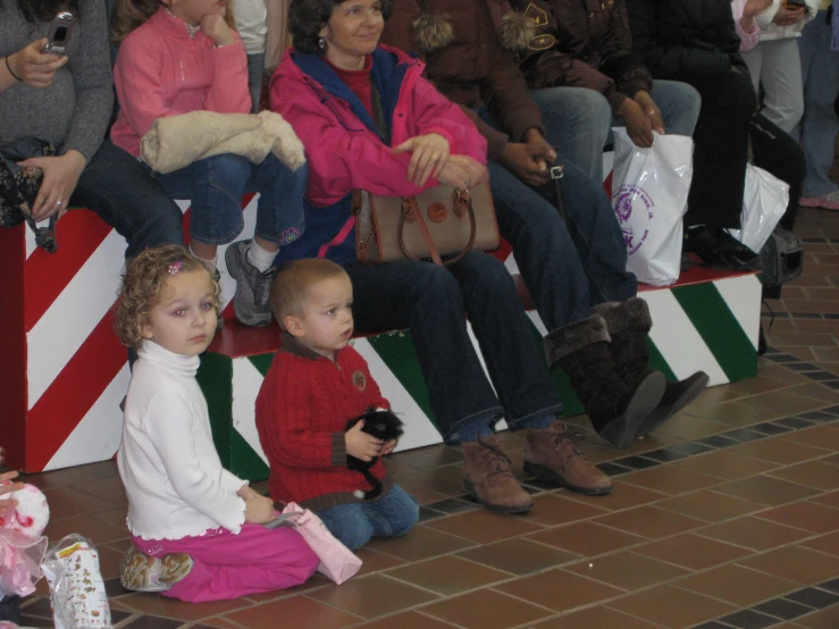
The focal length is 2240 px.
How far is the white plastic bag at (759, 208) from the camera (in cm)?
882.6
